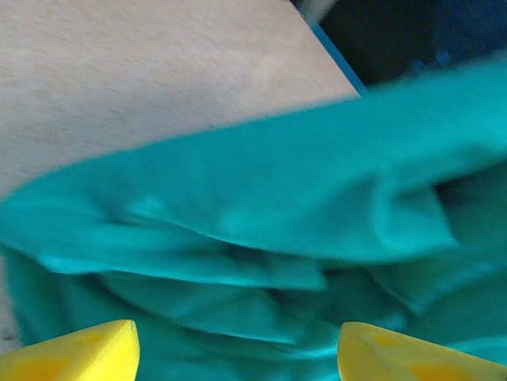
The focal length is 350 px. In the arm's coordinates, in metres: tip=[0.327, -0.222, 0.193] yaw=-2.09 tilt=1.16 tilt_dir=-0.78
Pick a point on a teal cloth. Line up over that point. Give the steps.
Teal cloth: pixel (244, 239)
Going straight down, the gripper lands at: (164, 373)
Offset right in the picture ≈ -0.001 m
Offset up in the picture ≈ 0.027 m
Picture right, in the arm's axes = (cos(yaw), sin(yaw)) = (cos(-2.09), sin(-2.09)) = (-0.496, -0.868)
Picture up, in the arm's axes = (-sin(yaw), cos(yaw)) = (0.868, -0.496)
Move = offset right · picture right + offset up · picture up = -0.001 · (-0.496, -0.868) + 0.027 · (0.868, -0.496) = (0.024, -0.013) m
Target = tip + move = (0.327, -0.222) + (0.024, -0.013) = (0.351, -0.235) m
Length of the move = √(0.024² + (-0.013)²) = 0.027 m
Already lined up (within 0.02 m)? 0.027 ≥ 0.02, so no
